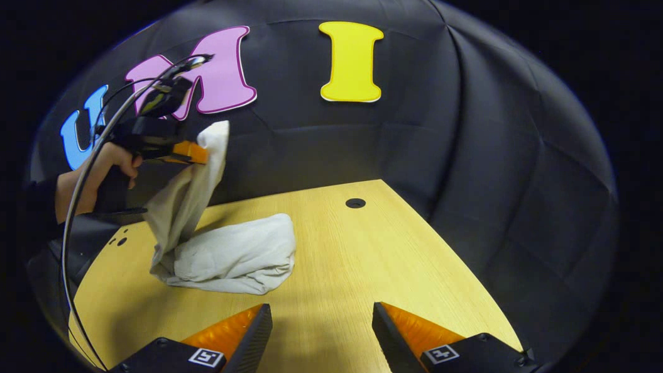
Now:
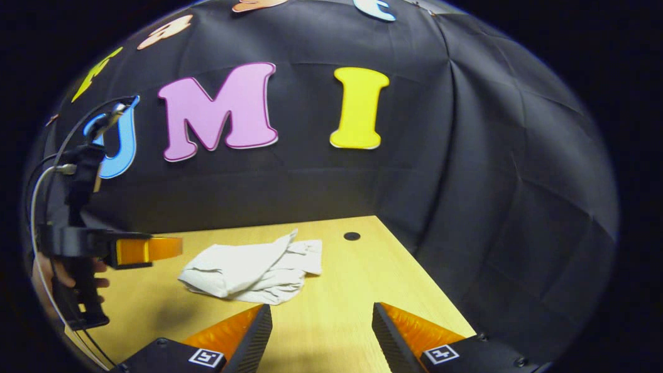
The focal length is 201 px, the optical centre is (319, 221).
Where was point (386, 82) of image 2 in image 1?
[380, 35]
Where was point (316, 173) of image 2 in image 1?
[307, 132]
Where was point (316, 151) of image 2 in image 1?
[305, 107]
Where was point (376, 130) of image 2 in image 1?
[375, 82]
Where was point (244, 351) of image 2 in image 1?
on the gripper
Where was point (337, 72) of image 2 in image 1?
[322, 25]
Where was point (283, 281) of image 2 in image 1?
[267, 263]
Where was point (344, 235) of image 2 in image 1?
[347, 202]
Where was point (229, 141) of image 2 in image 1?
[200, 107]
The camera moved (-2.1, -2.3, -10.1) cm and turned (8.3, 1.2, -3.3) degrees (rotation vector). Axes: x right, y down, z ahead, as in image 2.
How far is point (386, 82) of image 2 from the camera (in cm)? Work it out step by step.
Same point in image 1: (380, 35)
Lens distortion: too large to triangulate
Estimated depth: about 46.0 cm
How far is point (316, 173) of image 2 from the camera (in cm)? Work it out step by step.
Same point in image 1: (307, 132)
Lens distortion: too large to triangulate
Estimated depth: about 62.5 cm
